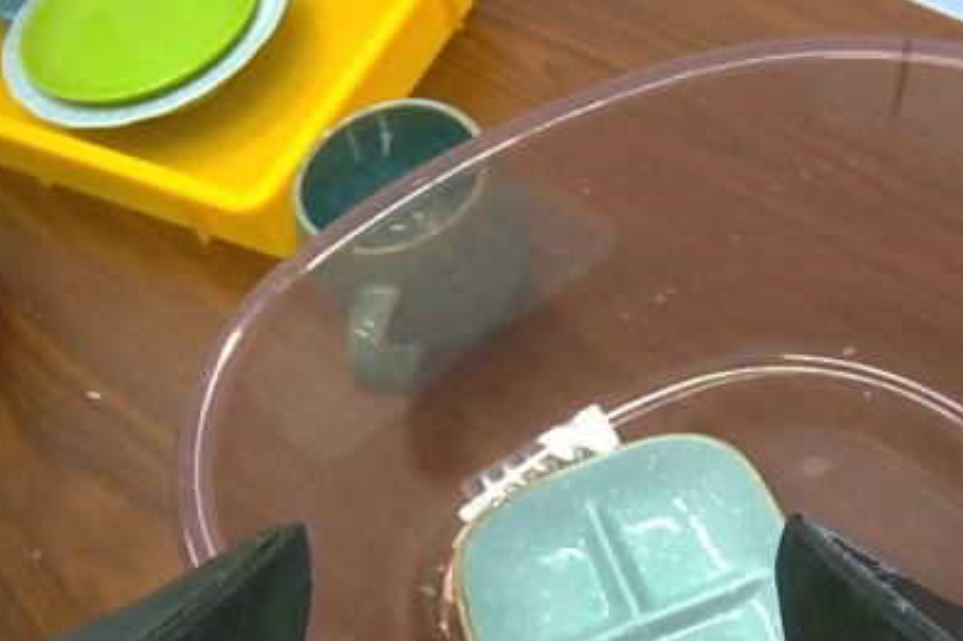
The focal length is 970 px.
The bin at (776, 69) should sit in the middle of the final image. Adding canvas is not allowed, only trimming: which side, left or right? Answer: left
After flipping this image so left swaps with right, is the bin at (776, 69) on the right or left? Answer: left
